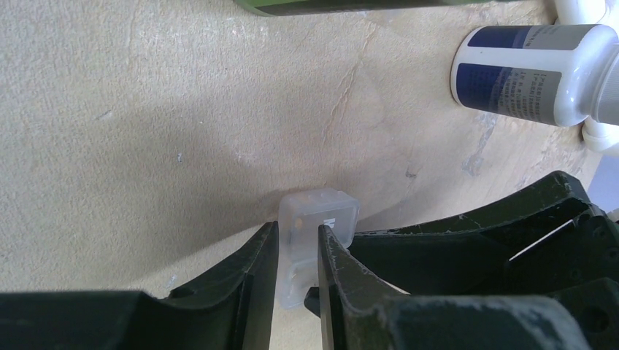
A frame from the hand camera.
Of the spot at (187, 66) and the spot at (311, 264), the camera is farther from the spot at (311, 264).
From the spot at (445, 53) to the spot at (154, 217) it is 18 cm.
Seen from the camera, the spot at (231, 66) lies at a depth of 12 cm.
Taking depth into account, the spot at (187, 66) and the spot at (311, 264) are 11 cm apart.
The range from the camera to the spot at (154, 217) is 13 cm.
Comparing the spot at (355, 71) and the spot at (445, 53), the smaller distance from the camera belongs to the spot at (355, 71).
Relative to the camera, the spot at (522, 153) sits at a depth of 30 cm.
